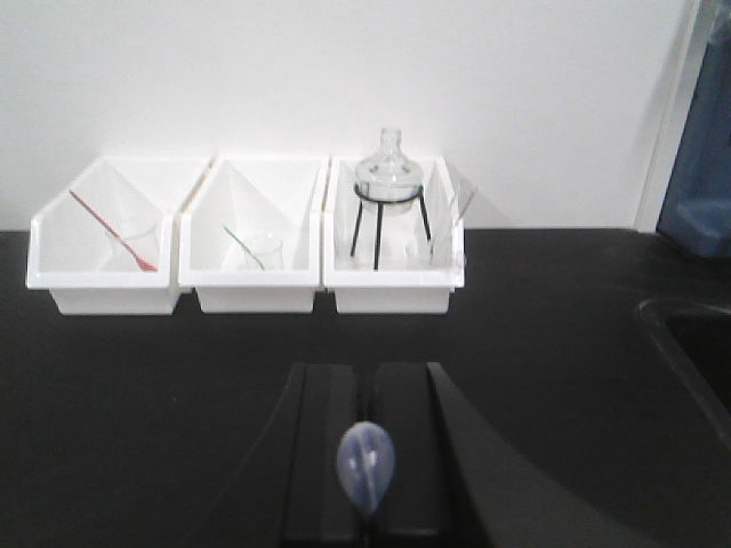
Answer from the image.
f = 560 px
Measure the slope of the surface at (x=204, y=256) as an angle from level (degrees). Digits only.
84

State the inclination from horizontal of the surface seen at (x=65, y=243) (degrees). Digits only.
75

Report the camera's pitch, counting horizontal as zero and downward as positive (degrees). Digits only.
32

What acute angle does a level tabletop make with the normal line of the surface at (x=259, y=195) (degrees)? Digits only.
12

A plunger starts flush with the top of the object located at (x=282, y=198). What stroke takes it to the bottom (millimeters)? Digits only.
105

